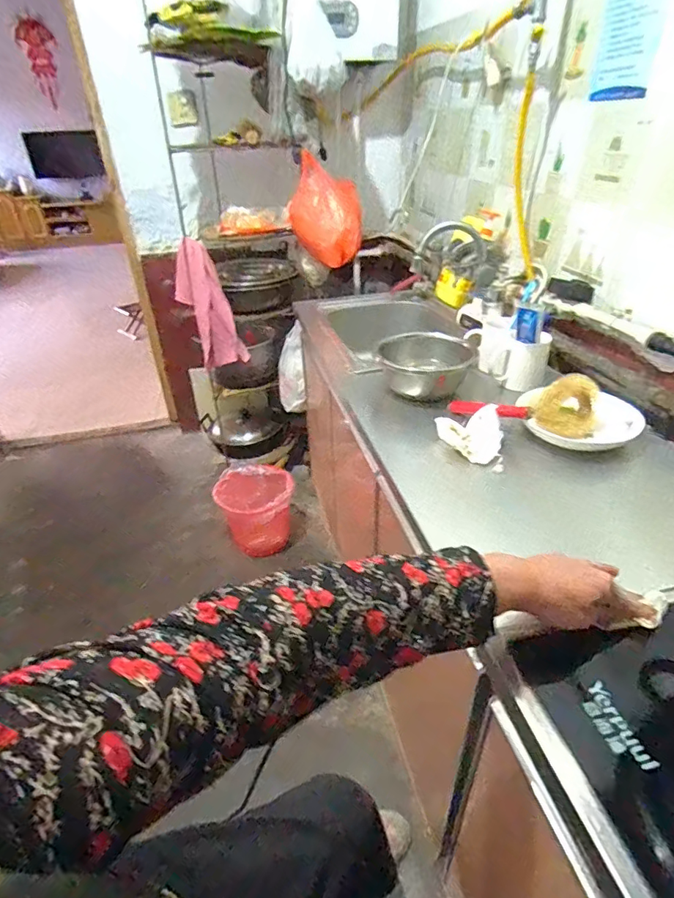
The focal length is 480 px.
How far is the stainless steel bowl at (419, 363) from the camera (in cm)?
92.5
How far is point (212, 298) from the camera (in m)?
1.564
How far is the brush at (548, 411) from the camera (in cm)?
76.9
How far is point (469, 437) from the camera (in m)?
0.721
